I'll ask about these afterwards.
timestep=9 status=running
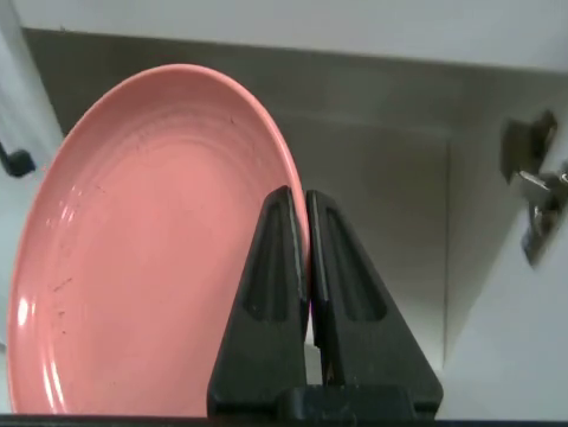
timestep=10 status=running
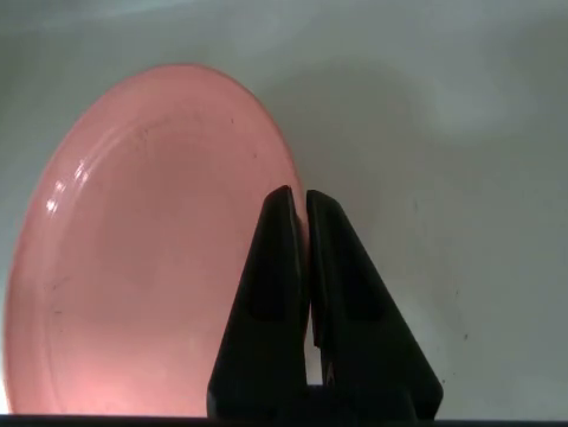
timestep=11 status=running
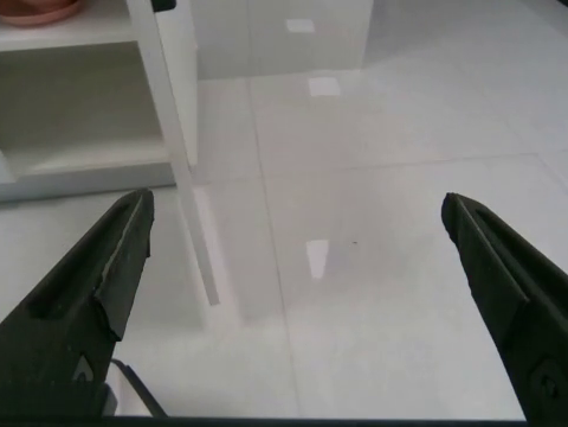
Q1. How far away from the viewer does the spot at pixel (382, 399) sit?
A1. 27 inches

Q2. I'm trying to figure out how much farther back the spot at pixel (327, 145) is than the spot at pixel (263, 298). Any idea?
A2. 12 inches

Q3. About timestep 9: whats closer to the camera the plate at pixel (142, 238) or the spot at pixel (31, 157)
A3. the plate at pixel (142, 238)

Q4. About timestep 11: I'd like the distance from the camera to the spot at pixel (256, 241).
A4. 35 inches

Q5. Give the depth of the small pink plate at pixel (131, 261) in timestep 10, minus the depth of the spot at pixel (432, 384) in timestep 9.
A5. 4 inches

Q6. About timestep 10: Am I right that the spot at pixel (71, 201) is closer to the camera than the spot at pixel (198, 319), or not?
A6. no

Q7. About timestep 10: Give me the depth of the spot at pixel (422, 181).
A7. 9 inches

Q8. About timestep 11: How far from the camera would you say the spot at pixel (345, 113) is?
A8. 47 inches

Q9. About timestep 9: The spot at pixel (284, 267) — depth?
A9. 4 inches

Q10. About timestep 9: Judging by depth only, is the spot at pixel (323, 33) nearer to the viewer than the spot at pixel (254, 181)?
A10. no

